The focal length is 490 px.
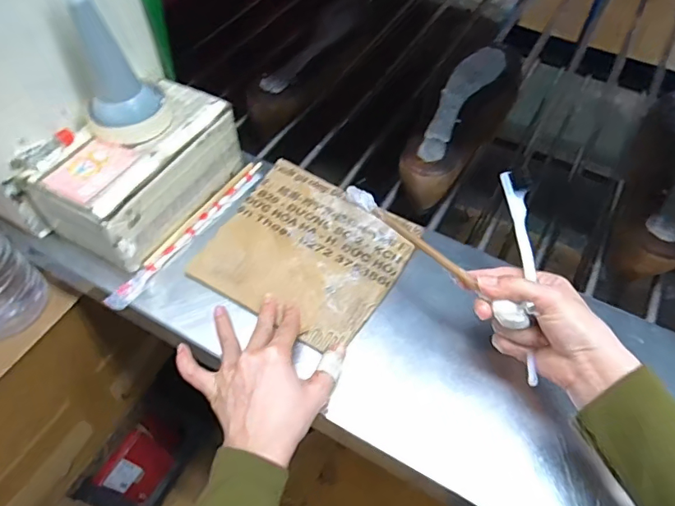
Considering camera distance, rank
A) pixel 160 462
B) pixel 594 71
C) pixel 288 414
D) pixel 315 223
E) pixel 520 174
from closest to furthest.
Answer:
1. pixel 288 414
2. pixel 315 223
3. pixel 160 462
4. pixel 594 71
5. pixel 520 174

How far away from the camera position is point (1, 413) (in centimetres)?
56.3

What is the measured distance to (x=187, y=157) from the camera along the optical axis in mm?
510

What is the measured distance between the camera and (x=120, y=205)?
1.499ft

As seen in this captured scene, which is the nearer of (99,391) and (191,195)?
(191,195)

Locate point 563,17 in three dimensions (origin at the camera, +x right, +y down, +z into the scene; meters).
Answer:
(0.545, -0.568, 1.177)

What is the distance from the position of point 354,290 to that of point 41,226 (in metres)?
0.346

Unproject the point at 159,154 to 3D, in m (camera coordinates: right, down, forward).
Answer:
(-0.179, -0.099, 0.490)

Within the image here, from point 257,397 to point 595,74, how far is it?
1.204m

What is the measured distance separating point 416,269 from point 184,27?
0.704 metres

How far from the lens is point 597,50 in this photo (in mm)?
1168

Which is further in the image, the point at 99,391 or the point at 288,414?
the point at 99,391

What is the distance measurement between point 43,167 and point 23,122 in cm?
4.6

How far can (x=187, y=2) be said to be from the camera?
0.899 metres

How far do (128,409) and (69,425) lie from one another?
0.391ft

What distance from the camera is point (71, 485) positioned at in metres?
0.734

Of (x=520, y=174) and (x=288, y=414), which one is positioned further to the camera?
(x=520, y=174)

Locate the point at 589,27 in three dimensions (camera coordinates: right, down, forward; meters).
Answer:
(0.595, -0.534, 1.155)

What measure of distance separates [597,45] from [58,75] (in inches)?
45.95

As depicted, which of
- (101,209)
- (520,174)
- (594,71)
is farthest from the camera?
(520,174)

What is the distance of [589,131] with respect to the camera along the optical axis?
1.252m

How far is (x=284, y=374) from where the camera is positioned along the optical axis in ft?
1.295

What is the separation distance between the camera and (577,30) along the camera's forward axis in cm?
117.3
